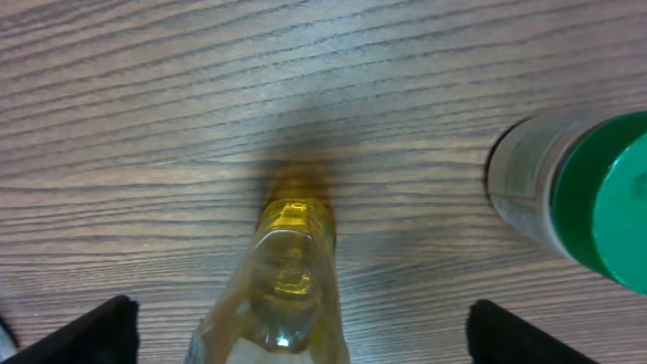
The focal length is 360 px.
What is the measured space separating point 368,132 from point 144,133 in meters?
0.127

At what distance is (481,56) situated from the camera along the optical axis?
0.642 ft

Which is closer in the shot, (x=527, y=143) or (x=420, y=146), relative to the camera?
(x=527, y=143)

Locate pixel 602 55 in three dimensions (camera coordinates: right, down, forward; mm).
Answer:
(150, -68, 197)

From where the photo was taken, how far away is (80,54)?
0.631 ft

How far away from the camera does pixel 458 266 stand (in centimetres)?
21.5

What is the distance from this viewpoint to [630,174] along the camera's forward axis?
0.123 m

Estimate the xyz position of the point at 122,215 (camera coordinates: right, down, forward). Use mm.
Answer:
(-119, 20, 208)

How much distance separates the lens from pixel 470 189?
208 mm

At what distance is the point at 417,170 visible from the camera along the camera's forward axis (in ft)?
0.674

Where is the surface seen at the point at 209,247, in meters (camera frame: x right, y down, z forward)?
(-0.068, 0.039, 0.212)

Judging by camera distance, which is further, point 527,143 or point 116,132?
point 116,132

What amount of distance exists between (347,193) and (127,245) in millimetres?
136

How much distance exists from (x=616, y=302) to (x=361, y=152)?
0.595 ft

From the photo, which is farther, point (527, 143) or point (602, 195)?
point (527, 143)

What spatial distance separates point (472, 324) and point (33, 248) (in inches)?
9.65

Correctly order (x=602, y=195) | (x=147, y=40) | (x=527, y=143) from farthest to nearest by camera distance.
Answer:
(x=147, y=40) → (x=527, y=143) → (x=602, y=195)

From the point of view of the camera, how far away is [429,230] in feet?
0.694

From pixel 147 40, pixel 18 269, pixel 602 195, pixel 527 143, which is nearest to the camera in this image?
pixel 602 195

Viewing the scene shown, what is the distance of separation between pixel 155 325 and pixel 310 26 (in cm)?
20.2

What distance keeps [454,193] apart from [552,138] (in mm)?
62

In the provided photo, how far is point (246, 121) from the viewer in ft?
0.655

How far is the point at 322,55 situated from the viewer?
0.194m
